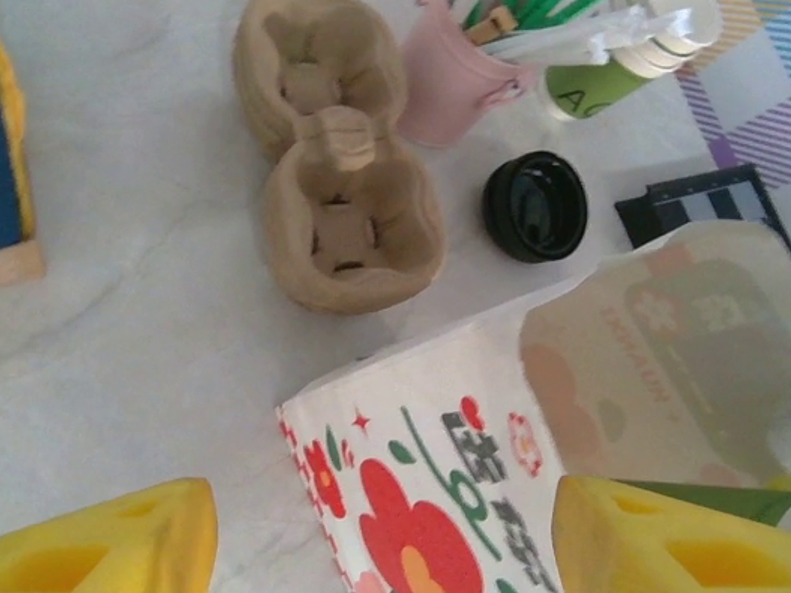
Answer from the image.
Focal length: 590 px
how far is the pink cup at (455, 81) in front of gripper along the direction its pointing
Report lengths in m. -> The fingertips would draw even with the pink cup at (455, 81) after a forward move of 0.382m.
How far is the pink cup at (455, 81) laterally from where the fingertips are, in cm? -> The side offset from the fingertips to the pink cup at (455, 81) works out to 5.6cm to the right.
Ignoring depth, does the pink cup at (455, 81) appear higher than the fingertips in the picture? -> Yes.
